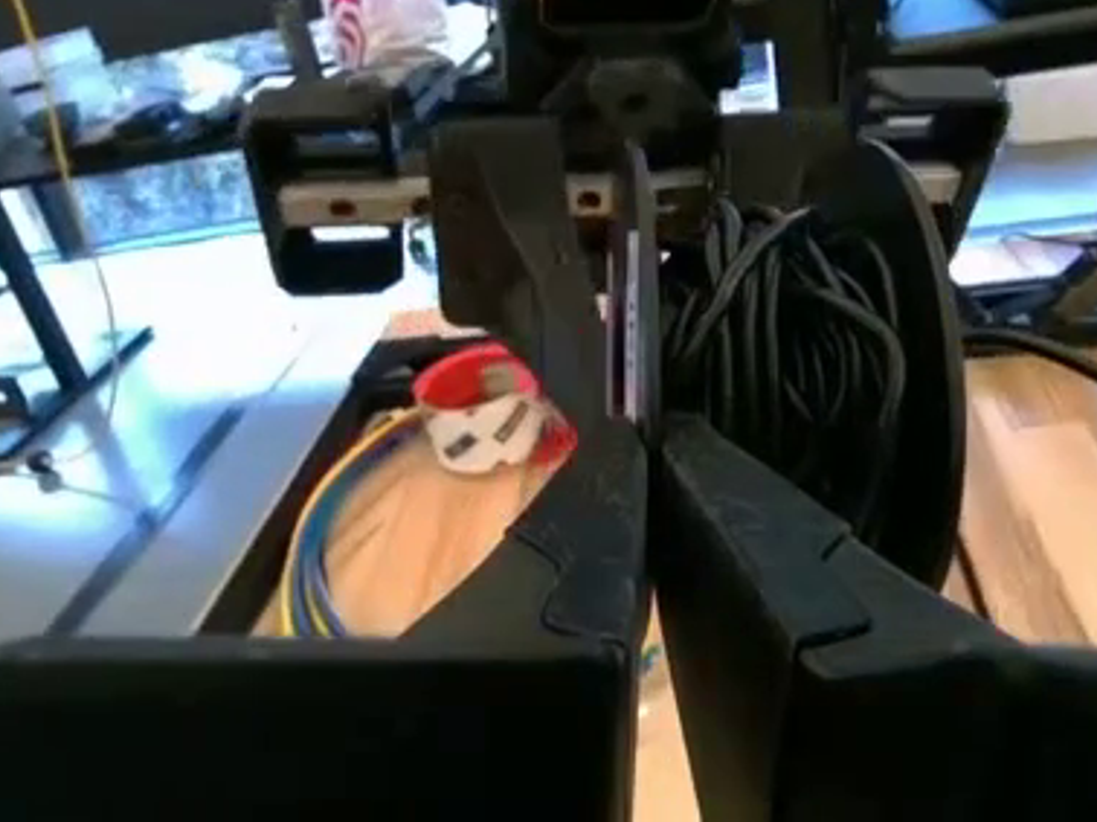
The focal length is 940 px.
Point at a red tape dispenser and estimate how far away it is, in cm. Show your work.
Position in the image: (494, 425)
Endpoints: (467, 351), (512, 464)
Apparent span = sqrt((512 - 467)^2 + (464 - 351)^2) = 122 px
Actual span ≈ 8.7 cm
Depth = focal length * actual span / apparent span = 940 * 8.7 / 122 = 67.0 cm
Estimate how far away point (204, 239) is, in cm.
375.3
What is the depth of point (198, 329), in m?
3.276
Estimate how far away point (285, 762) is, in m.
0.035
